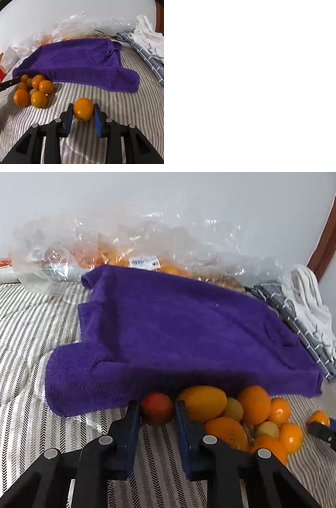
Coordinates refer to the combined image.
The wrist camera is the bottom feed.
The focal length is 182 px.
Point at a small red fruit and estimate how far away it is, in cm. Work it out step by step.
Location: (157, 409)
Opposite edges: (154, 392), (160, 426)
Size in pixels = sqrt((160 - 154)^2 + (426 - 392)^2) = 35 px
Actual size ≈ 2.3 cm
Depth = focal length * actual size / size in pixels = 182 * 2.3 / 35 = 12.0 cm
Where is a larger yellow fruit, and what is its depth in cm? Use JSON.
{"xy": [204, 402], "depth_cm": 12.7}
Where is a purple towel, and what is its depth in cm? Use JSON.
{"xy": [174, 331], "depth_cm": 22.1}
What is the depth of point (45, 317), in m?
0.188
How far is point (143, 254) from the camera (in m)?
0.314
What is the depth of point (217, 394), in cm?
13.3
